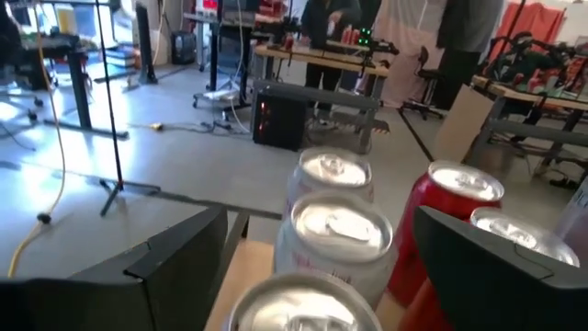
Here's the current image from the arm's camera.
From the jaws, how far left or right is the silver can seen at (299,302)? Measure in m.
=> 0.009 left
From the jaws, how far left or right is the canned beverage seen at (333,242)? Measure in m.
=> 0.009 right
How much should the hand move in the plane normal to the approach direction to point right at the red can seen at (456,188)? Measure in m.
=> 0.106 right, 0.032 down
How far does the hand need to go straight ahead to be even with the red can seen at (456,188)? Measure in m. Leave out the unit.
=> 0.100
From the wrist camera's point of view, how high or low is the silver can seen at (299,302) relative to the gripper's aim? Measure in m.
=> 0.036 down
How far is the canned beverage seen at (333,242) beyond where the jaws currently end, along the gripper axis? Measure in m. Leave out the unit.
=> 0.031
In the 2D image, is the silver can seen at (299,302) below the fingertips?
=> yes
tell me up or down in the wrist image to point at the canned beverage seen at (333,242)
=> down
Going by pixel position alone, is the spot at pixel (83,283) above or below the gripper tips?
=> below
